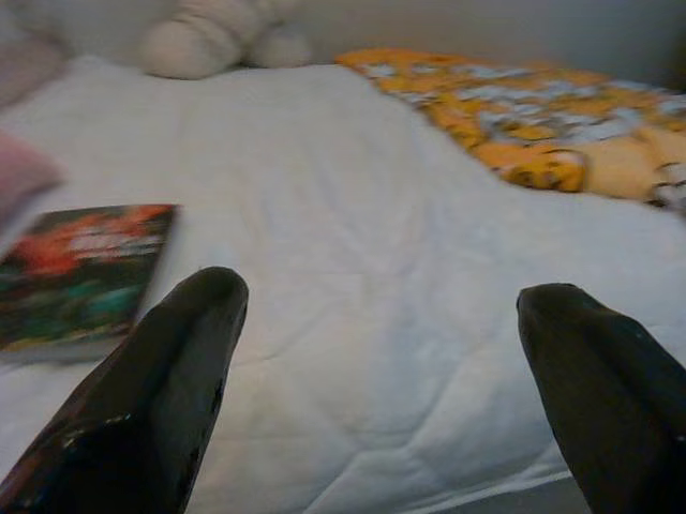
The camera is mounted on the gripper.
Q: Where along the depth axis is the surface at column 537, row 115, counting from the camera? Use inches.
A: 35.1in
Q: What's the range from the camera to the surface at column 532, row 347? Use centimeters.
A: 9.6cm
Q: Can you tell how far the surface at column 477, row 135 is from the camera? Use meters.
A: 0.737m
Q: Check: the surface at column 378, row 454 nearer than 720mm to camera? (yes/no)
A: Yes
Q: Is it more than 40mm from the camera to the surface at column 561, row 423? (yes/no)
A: Yes
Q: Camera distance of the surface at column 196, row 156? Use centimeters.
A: 63.4cm
